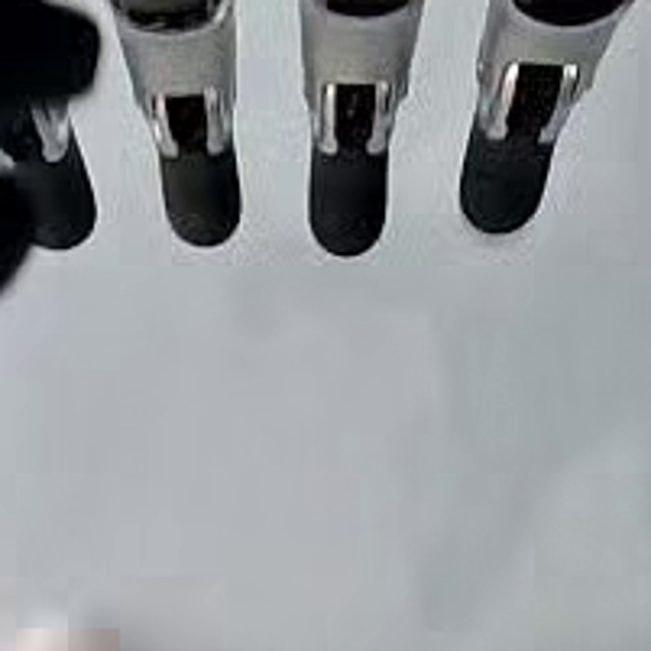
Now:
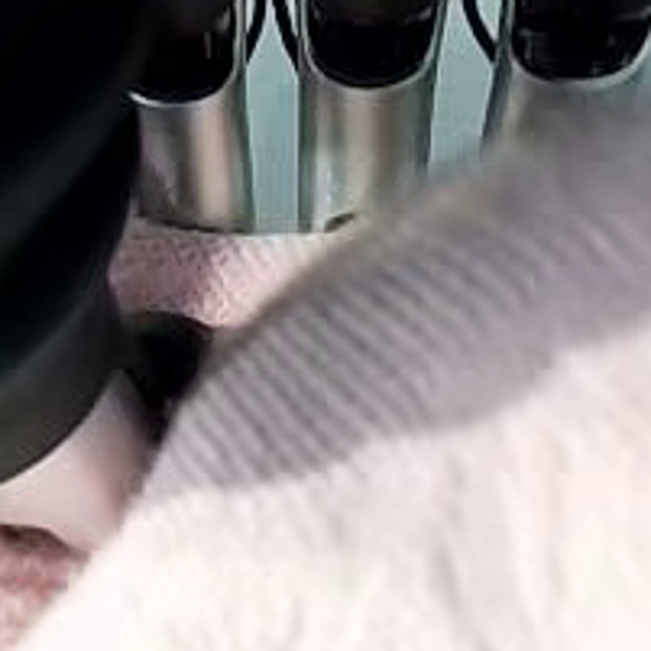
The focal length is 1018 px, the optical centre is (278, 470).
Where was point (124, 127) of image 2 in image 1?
on the gripper
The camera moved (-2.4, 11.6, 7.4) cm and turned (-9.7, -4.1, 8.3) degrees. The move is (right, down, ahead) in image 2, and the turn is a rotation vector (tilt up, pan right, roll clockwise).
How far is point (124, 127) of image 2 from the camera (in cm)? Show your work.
Same point in image 1: it moves with the camera, so can't triangulate
Depth ≈ 8.8 cm
